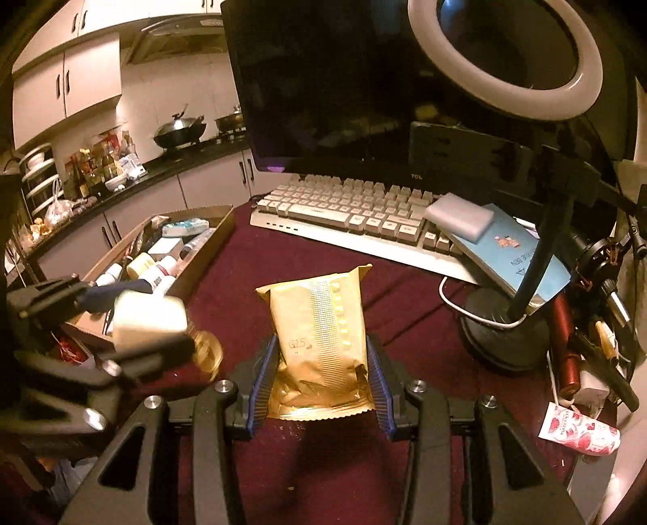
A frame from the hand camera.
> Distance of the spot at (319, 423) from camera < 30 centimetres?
Yep.
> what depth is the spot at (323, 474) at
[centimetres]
About 12.4 centimetres.
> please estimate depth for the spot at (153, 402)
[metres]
About 0.062 metres.
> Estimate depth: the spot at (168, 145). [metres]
About 1.040 metres.
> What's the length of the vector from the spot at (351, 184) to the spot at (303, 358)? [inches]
About 14.7 inches.
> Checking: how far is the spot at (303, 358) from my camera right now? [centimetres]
About 11.0 centimetres.
